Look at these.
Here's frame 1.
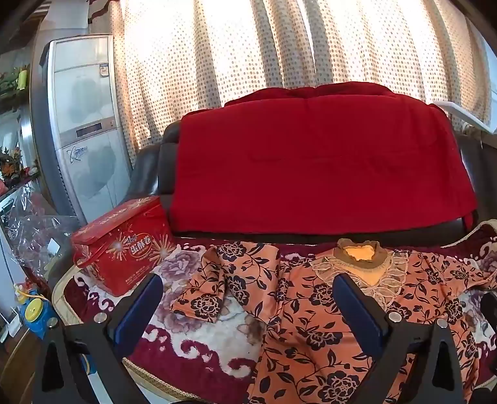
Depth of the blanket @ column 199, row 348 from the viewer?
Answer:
30.1 cm
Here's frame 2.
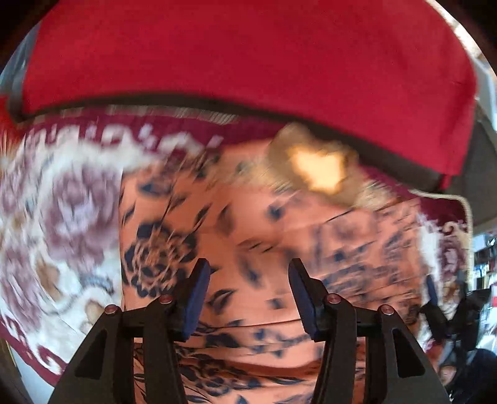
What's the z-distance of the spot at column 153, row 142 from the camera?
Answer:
23.5 cm
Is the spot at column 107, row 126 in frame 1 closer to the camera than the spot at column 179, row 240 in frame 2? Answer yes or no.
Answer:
No
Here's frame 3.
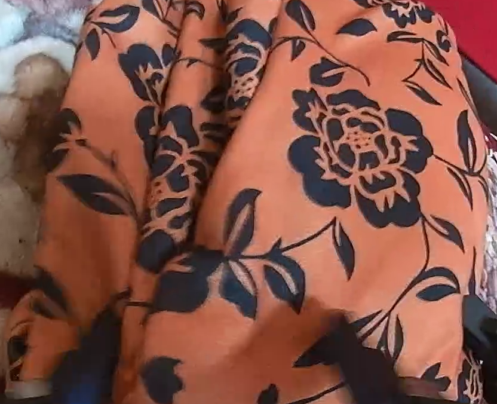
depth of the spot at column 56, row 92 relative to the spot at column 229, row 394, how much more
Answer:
5.9 cm
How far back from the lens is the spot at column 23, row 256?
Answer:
12.1 cm
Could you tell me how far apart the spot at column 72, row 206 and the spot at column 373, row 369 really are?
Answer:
10.1 cm
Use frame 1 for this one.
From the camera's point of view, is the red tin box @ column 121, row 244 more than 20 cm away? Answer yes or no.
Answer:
Yes
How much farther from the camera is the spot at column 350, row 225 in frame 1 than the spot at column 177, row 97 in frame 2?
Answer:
30.5 cm
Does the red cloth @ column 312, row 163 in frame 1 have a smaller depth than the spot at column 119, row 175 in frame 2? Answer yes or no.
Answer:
No
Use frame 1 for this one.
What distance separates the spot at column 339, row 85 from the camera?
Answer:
70.5 cm
